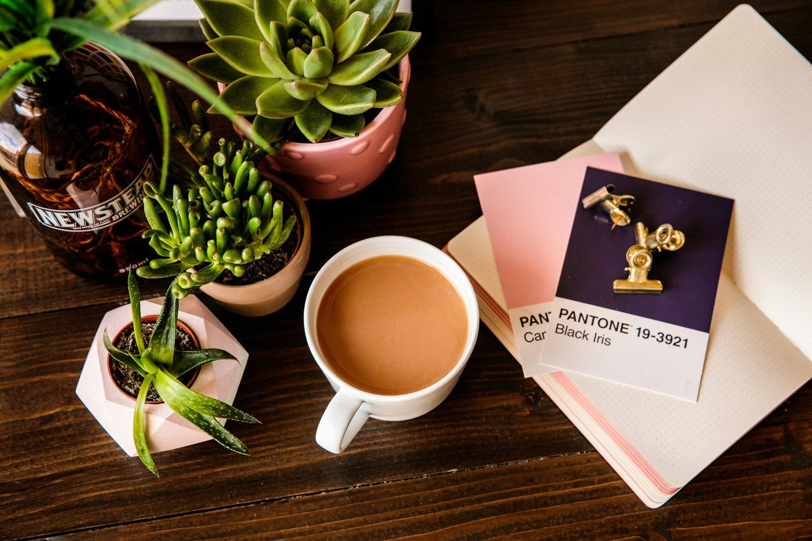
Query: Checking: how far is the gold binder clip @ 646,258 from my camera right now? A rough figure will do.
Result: 0.53 meters
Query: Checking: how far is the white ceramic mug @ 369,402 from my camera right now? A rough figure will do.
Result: 0.46 meters
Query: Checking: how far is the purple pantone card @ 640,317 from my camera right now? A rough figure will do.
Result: 0.54 meters
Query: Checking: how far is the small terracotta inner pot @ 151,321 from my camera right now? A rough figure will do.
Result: 0.51 meters
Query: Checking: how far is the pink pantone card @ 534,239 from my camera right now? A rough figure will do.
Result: 0.56 meters
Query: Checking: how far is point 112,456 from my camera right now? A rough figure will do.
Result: 0.52 meters
